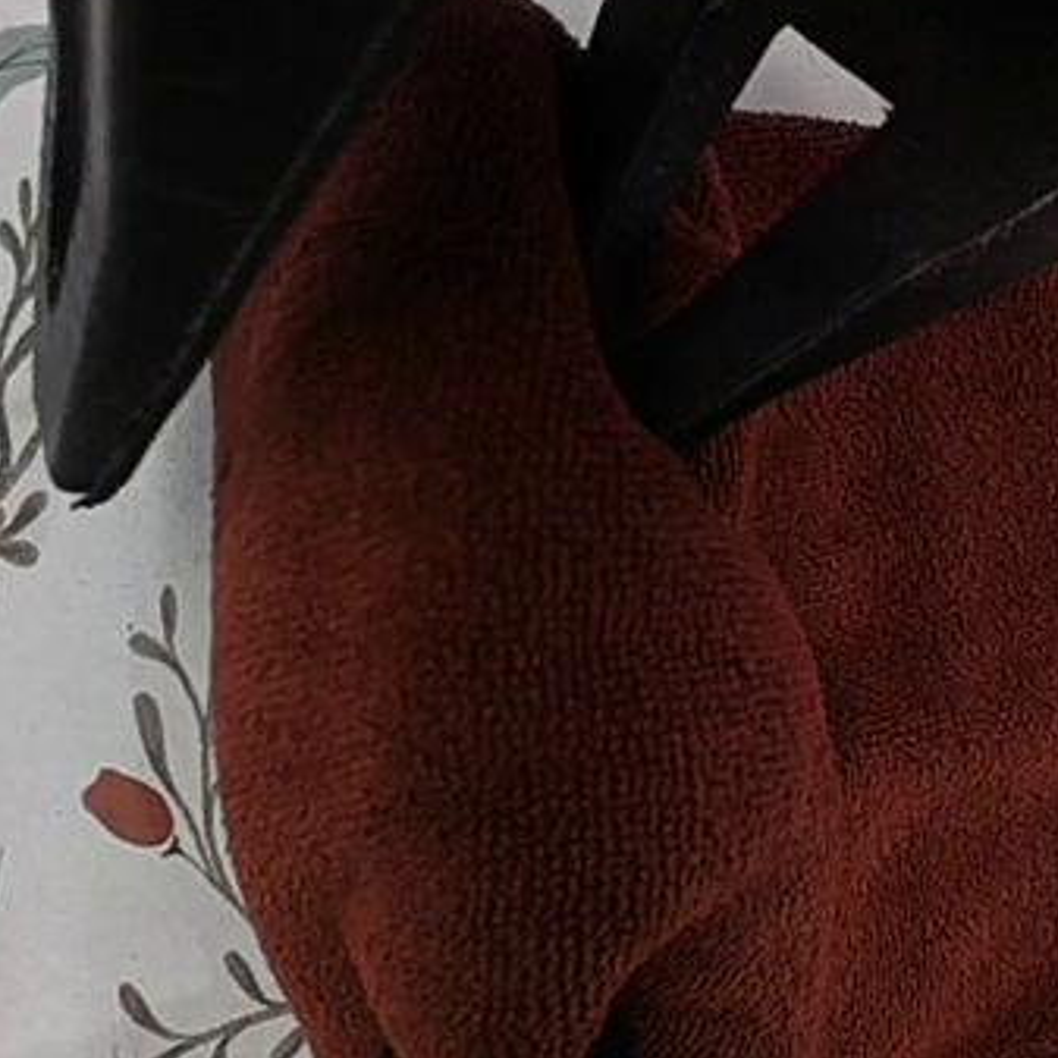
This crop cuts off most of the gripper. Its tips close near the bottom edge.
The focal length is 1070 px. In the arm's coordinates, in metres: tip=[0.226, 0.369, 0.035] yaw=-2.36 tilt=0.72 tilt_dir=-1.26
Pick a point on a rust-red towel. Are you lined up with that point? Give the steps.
Rust-red towel: at (767, 745)
Where the gripper would land if lowered vertically: (424, 980)
Gap right in the image ≈ 0.015 m
Gap up in the image ≈ 0.029 m
Image right, in the arm's axes = (cos(yaw), sin(yaw)) = (cos(-2.36), sin(-2.36)) = (-0.710, -0.704)
Image up, in the arm's axes = (-sin(yaw), cos(yaw)) = (0.704, -0.710)
Move = gap right × image right + gap up × image up = 0.015 × (-0.710, -0.704) + 0.029 × (0.704, -0.710) = (0.010, -0.031) m
Goal = tip + move = (0.226, 0.369) + (0.010, -0.031) = (0.236, 0.338) m
Distance to move = √(0.010² + (-0.031)²) = 0.033 m
Lined up (within 0.02 m)? 0.033 ≥ 0.02, so no
